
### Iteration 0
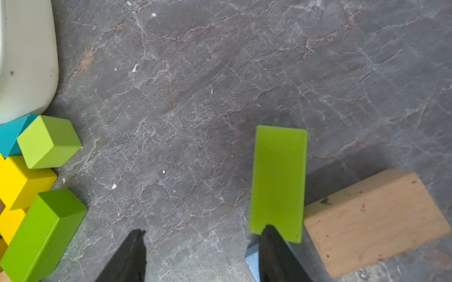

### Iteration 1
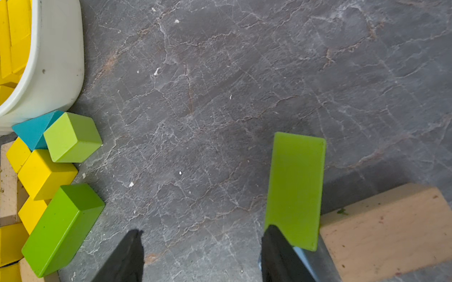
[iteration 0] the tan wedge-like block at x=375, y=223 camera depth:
13.7 cm
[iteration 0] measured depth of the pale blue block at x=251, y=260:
16.2 cm
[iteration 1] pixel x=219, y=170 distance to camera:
19.1 cm
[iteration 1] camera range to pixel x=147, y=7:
21.8 cm
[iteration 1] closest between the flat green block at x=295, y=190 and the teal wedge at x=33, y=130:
The flat green block
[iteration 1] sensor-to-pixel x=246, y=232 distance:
18.3 cm
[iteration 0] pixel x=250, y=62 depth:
18.1 cm
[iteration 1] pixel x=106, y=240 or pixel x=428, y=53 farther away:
Pixel x=106, y=240
